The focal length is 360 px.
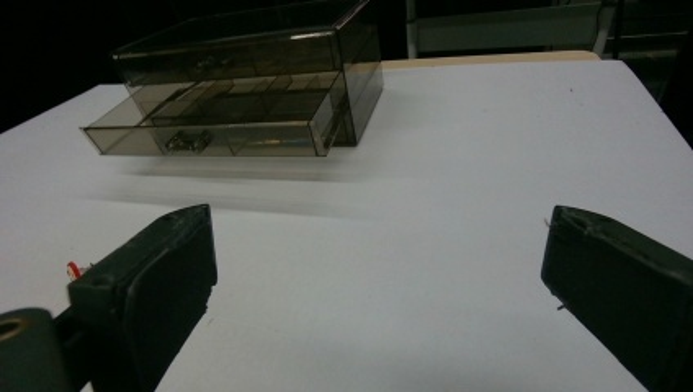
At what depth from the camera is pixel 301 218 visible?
0.265m

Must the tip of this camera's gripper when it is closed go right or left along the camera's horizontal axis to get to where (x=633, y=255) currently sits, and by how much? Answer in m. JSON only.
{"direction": "right", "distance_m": 0.044}

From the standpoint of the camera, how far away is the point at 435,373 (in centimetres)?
16.4

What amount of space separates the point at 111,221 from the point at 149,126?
89 millimetres

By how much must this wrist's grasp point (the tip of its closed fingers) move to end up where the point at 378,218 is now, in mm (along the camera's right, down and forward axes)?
(14, 9, 139)

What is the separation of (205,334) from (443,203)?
0.174 meters

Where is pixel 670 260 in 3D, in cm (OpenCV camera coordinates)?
(5.7, 1.1, 6.2)

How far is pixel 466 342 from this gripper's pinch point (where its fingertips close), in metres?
0.102

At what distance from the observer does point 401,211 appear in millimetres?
254

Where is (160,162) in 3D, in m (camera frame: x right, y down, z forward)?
(-0.195, -0.035, 0.373)

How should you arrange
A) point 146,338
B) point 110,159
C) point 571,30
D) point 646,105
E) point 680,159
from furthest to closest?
point 571,30, point 110,159, point 646,105, point 680,159, point 146,338

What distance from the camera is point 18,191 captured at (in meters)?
0.371

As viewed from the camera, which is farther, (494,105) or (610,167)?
(494,105)

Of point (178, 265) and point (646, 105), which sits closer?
point (178, 265)

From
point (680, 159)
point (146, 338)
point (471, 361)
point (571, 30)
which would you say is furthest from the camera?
point (571, 30)

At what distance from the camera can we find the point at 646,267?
62 millimetres

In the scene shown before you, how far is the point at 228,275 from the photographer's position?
0.232 m

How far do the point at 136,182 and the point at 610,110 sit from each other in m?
0.447

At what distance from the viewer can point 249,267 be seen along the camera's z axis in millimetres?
235

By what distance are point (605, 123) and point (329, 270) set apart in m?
0.265

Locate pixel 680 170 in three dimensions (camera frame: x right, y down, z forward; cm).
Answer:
(22.8, -1.7, 24.1)

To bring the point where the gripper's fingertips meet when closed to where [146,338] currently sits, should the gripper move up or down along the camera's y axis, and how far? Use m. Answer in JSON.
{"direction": "down", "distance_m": 0.018}

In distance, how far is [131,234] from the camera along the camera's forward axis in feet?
0.930

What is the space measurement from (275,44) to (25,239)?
10.63 inches

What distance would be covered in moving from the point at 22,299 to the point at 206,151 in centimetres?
16.2

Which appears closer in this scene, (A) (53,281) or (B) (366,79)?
(A) (53,281)

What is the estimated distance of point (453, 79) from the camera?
0.417 m
